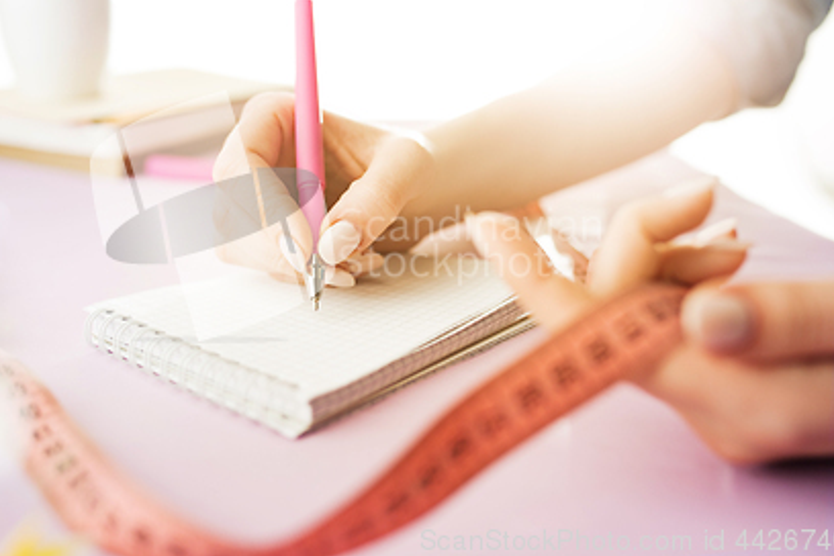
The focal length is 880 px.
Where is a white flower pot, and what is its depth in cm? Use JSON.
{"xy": [56, 37], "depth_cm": 75.4}
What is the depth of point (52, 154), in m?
0.736
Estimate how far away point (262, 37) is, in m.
1.054
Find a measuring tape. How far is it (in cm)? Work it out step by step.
Pixel: (393, 487)
Edge pixels: (62, 512), (675, 340)
Span in pixels = sqrt((675 - 62)^2 + (512 - 340)^2) = 637 px
True span ≈ 20.6 cm
Depth = focal length * true span / span in pixels = 880 * 20.6 / 637 = 28.5 cm
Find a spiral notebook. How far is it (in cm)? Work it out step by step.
Pixel: (311, 342)
Edge pixels: (90, 342), (528, 317)
Span in pixels = sqrt((528 - 90)^2 + (342 - 317)^2) = 439 px
True span ≈ 18.7 cm
Depth = focal length * true span / span in pixels = 880 * 18.7 / 439 = 37.5 cm
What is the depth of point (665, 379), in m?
0.291
